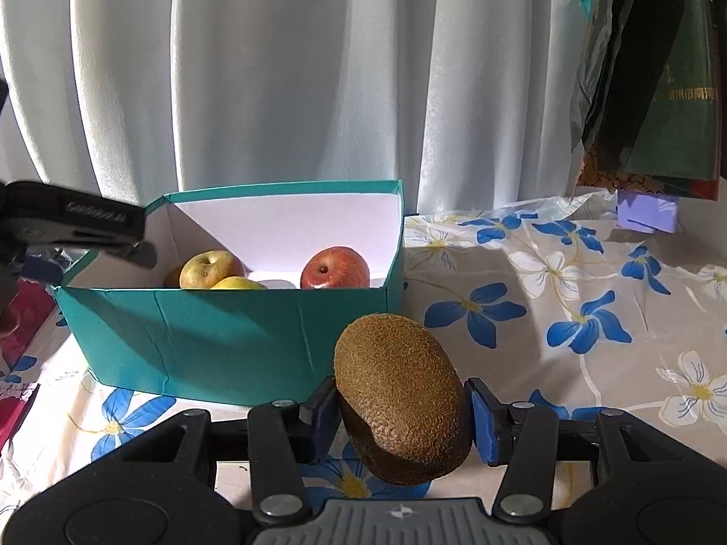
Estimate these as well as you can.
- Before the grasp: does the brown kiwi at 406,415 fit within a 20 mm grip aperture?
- no
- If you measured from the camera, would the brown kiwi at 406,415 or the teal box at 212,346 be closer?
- the brown kiwi
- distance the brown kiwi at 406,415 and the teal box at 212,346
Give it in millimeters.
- roughly 199 mm
